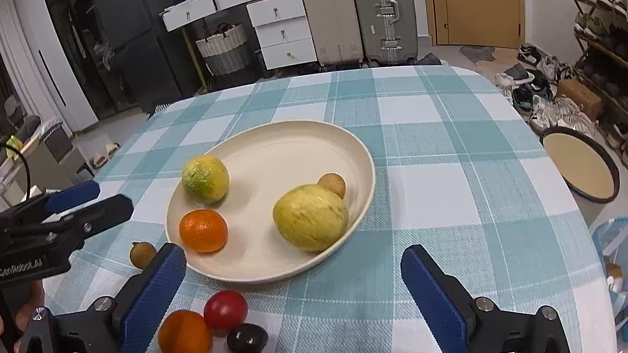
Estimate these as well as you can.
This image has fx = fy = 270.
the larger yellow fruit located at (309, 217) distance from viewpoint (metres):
0.193
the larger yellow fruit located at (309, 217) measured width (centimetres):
5.3
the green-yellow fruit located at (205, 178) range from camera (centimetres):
27.9
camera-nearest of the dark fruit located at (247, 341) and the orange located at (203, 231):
dark fruit
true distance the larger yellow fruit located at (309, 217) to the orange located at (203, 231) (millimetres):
103
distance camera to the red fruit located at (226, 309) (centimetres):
17.5
